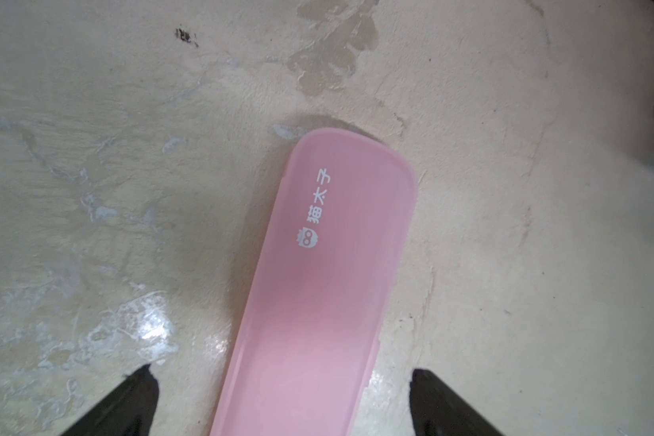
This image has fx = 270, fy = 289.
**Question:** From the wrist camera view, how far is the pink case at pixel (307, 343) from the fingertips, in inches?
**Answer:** 1.7

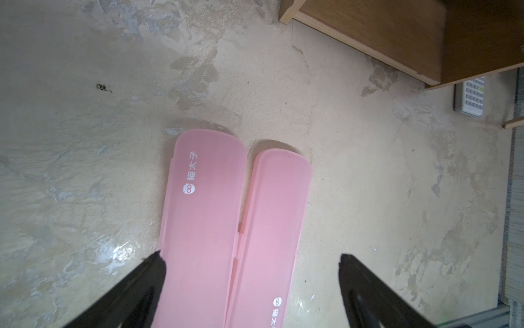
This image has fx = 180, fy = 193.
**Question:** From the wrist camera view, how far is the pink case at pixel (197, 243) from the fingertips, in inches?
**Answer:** 4.1

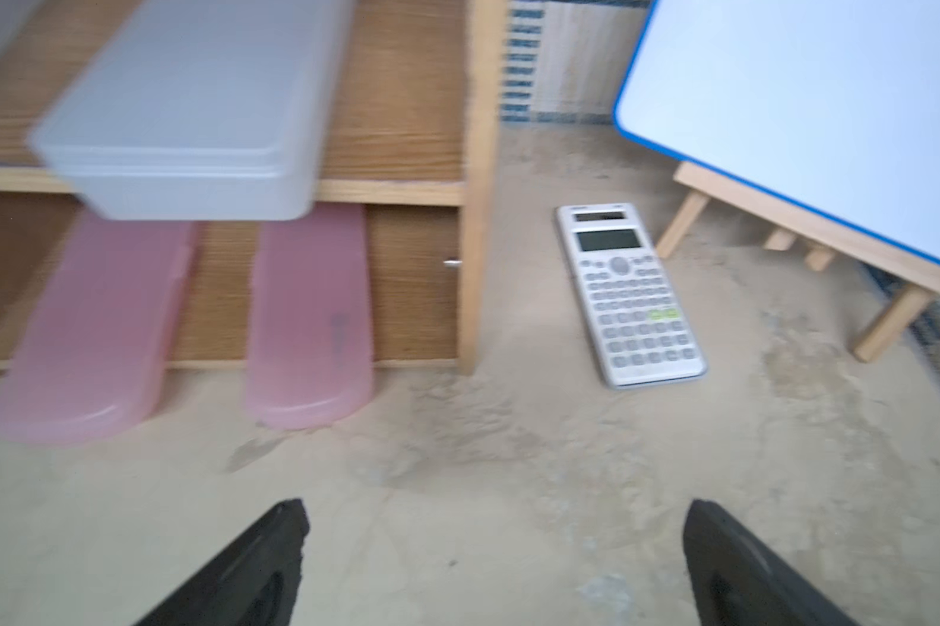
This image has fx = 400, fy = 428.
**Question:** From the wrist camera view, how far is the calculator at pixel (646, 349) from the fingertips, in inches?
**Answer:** 9.7

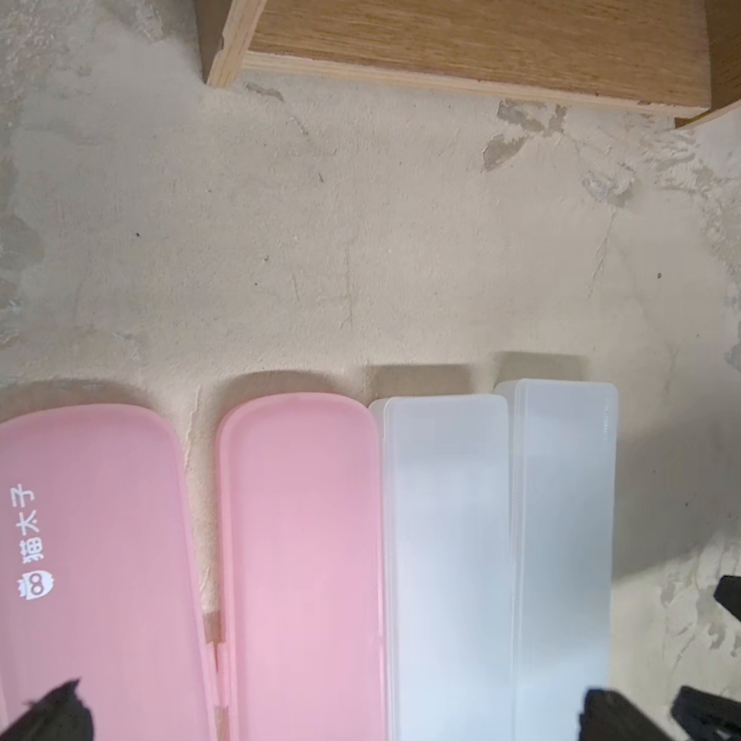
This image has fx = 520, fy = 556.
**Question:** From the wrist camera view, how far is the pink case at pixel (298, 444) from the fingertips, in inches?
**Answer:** 5.4

